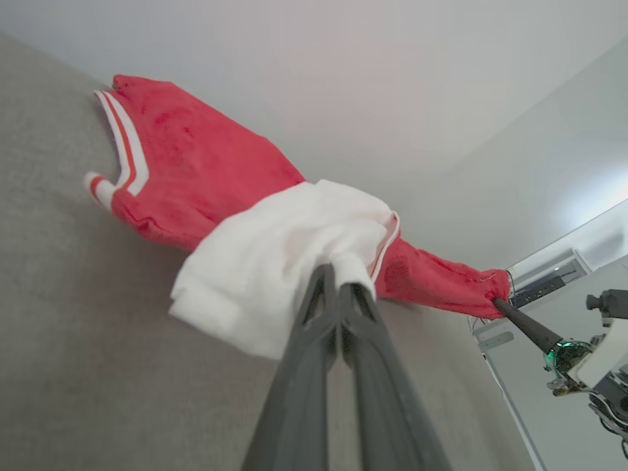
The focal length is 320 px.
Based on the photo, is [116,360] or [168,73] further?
[168,73]

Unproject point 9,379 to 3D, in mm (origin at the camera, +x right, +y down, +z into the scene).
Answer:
(-122, 58, 133)

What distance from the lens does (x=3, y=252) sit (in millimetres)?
157

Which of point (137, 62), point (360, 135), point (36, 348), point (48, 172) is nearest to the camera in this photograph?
point (36, 348)

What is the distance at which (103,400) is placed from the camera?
149mm

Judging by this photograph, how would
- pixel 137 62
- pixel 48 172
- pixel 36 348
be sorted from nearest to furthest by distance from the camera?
pixel 36 348
pixel 48 172
pixel 137 62

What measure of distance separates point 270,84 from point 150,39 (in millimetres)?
152

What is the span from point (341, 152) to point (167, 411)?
487mm

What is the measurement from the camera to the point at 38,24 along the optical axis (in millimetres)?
344

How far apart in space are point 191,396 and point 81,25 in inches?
16.21

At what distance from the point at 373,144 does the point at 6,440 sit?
0.560 m

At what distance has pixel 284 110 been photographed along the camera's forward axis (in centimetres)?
49.1

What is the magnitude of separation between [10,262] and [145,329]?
2.69 inches

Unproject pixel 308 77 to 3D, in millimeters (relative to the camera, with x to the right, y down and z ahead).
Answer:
(-8, -227, 456)

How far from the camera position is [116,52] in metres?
0.384

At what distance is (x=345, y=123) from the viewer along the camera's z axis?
0.531 meters

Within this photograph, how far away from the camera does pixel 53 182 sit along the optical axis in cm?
19.5

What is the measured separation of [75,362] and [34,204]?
0.091 m

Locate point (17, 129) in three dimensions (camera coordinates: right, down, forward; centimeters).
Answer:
(-18.1, -6.5, 20.1)

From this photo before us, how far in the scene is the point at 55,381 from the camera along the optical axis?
5.59 inches

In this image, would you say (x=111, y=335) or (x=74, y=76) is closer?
(x=111, y=335)

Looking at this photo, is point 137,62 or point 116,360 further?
point 137,62

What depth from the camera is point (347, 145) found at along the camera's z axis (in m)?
0.564
